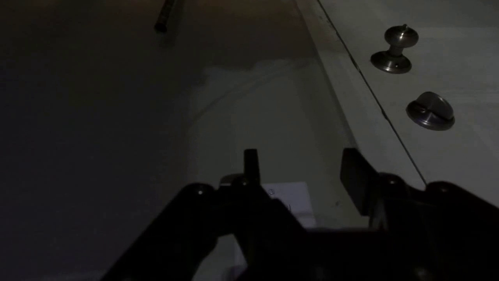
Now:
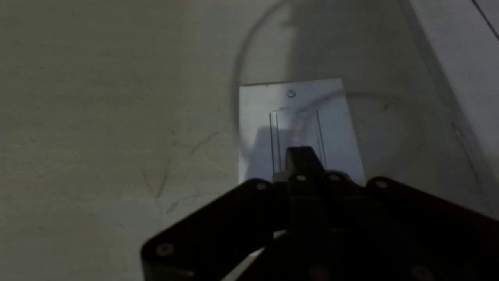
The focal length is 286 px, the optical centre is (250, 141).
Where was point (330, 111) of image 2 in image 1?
[297, 205]
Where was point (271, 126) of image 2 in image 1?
hidden
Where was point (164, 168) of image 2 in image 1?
hidden
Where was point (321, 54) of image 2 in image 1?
[290, 161]
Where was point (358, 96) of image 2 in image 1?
[316, 194]
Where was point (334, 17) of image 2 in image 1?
[298, 134]
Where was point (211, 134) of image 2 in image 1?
hidden
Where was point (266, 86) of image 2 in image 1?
hidden
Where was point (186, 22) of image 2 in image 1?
[191, 130]
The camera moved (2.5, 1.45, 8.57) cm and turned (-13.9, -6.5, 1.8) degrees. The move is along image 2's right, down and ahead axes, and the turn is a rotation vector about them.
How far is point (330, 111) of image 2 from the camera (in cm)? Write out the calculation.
In image 1: (297, 205)
Lens distortion: small
Corrected for the turn = (297, 205) rotated by (13.9, 6.5, -1.8) degrees = (331, 133)
Parallax in y = 133 − 111 = 22 px
Pixels from centre = 133 − 141 = -8 px
Depth = (focal length × move down − pixels from centre × move ahead) / parallax = (286 × 1.45 − (-8) × 8.57) / 22 = (414.7 − (-68.56)) / 22 = 483.26 / 22 = 22.0 cm
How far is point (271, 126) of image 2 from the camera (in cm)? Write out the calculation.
In image 1: hidden, so can't triangulate
Depth by eye ≈ 20.8 cm
